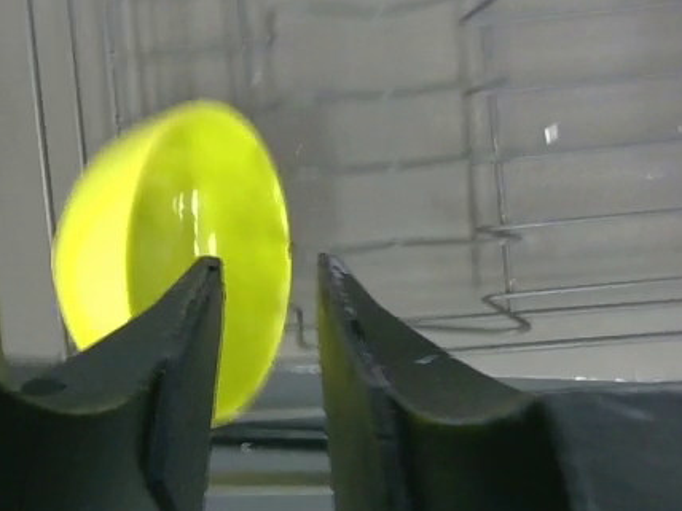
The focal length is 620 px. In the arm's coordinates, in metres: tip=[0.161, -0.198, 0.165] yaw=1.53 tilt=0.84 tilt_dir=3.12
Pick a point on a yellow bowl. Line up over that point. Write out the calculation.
Yellow bowl: at (185, 188)
Where the gripper would land: (276, 228)
Gap right in the picture ≈ -0.036 m
Gap up in the picture ≈ 0.018 m
Picture right, in the arm's axes = (cos(yaw), sin(yaw)) = (cos(1.53), sin(1.53)) = (0.041, 0.999)
Picture up, in the arm's axes = (-sin(yaw), cos(yaw)) = (-0.999, 0.041)
Move = gap right * picture right + gap up * picture up = -0.036 * (0.041, 0.999) + 0.018 * (-0.999, 0.041) = (-0.019, -0.035) m
Goal = tip + move = (0.161, -0.198) + (-0.019, -0.035) = (0.142, -0.233) m
Length of the move = sqrt((-0.019)^2 + (-0.035)^2) = 0.040 m
Lined up before the move (within 0.02 m)? 0.040 >= 0.02, so no
